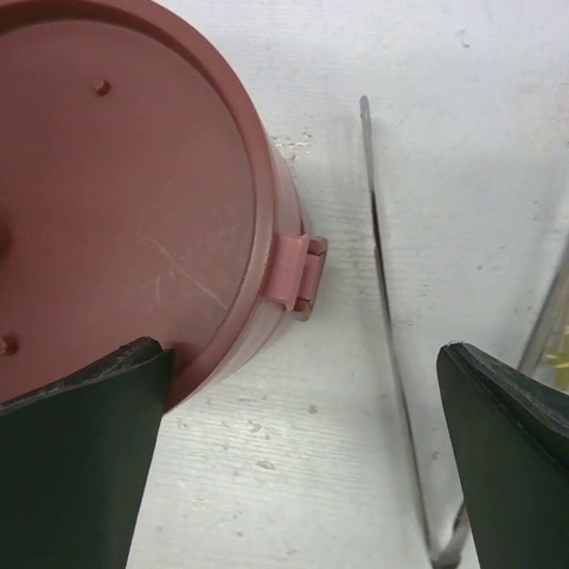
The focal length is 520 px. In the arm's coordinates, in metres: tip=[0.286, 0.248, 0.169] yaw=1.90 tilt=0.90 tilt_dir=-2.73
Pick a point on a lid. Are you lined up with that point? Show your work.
Lid: pixel (51, 151)
Going straight down, the gripper lands at: (333, 320)
Error right in the image ≈ -0.081 m
Error up in the image ≈ 0.060 m
Image right, in the arm's axes = (cos(yaw), sin(yaw)) = (cos(1.90), sin(1.90)) = (-0.323, 0.946)
Image up, in the arm's axes = (-sin(yaw), cos(yaw)) = (-0.946, -0.323)
Move = error right * image right + error up * image up = -0.081 * (-0.323, 0.946) + 0.060 * (-0.946, -0.323) = (-0.031, -0.096) m
Goal = tip + move = (0.286, 0.248) + (-0.031, -0.096) = (0.255, 0.152) m
Distance to move = sqrt((-0.031)^2 + (-0.096)^2) = 0.101 m
Lined up (within 0.02 m)? 0.101 >= 0.02, so no
